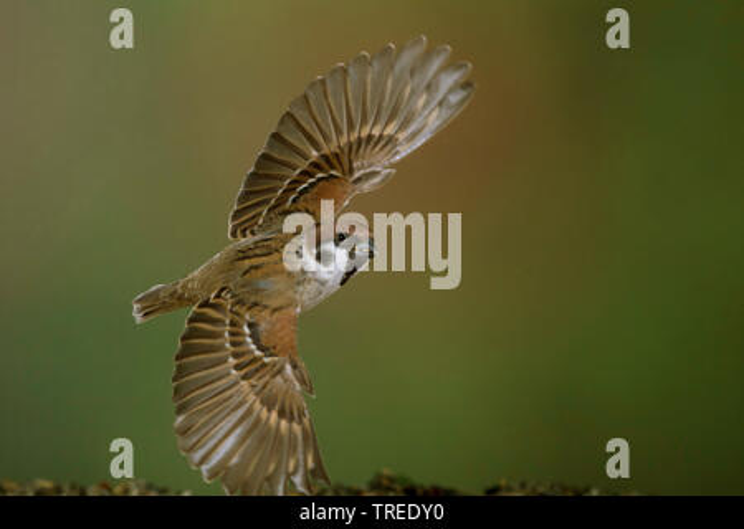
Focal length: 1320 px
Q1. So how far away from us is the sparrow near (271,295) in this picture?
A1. The sparrow near (271,295) sits about 0.525 meters away.

